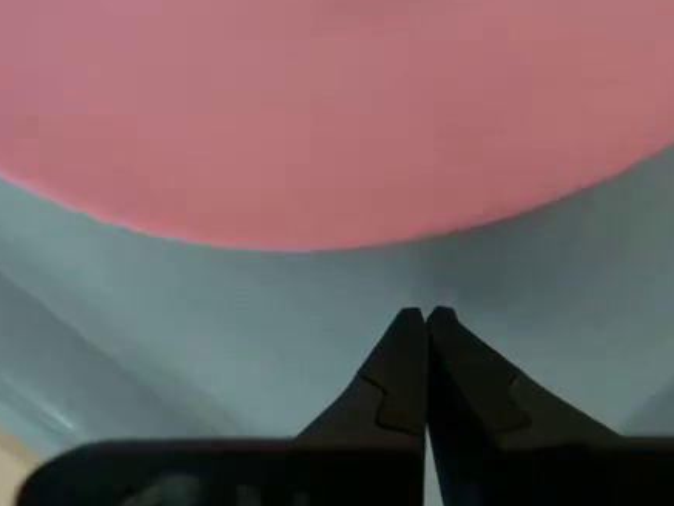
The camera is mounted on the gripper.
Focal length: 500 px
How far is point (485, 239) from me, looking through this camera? 4.3 inches
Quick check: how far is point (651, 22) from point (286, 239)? 3.5 inches
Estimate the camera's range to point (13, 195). 5.5 inches
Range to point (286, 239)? 4.8 inches
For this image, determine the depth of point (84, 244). 5.5 inches
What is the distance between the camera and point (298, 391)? 5.3 inches
